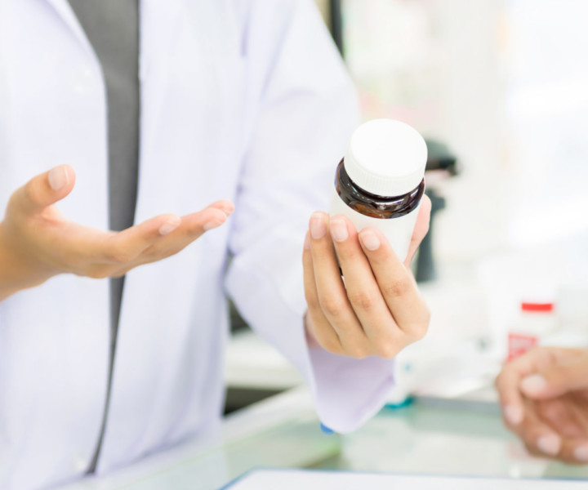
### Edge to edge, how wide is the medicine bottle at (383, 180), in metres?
0.049

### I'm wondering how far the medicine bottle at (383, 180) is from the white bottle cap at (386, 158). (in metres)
0.016

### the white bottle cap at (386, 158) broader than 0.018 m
Yes.

